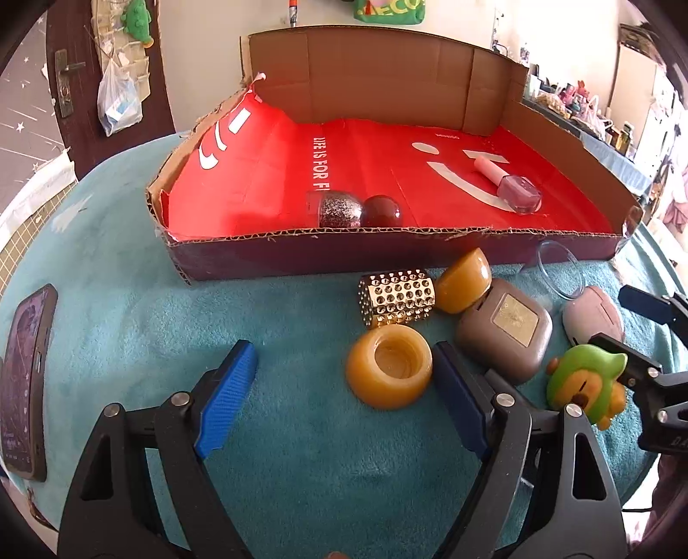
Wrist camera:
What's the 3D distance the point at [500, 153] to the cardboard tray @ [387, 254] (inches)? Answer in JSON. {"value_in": 11.6}
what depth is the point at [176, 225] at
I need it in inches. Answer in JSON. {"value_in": 4.3}
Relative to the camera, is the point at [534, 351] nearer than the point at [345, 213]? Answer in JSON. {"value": true}
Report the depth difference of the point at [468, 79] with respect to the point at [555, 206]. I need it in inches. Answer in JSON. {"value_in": 1.9}
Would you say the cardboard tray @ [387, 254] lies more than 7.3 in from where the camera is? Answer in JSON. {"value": false}
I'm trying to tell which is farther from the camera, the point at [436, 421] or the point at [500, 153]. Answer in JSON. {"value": "point at [500, 153]"}
